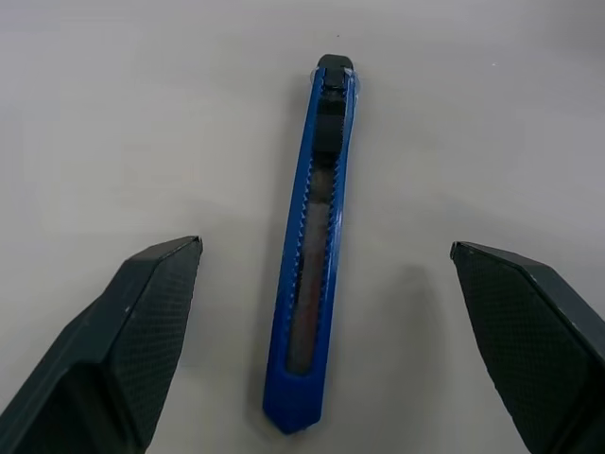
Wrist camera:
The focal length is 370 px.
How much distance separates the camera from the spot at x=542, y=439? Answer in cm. around 6.4 centimeters
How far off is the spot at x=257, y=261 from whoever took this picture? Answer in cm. around 10.9 centimeters
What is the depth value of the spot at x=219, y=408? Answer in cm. around 9.2 centimeters
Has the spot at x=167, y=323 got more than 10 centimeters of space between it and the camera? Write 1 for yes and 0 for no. 0
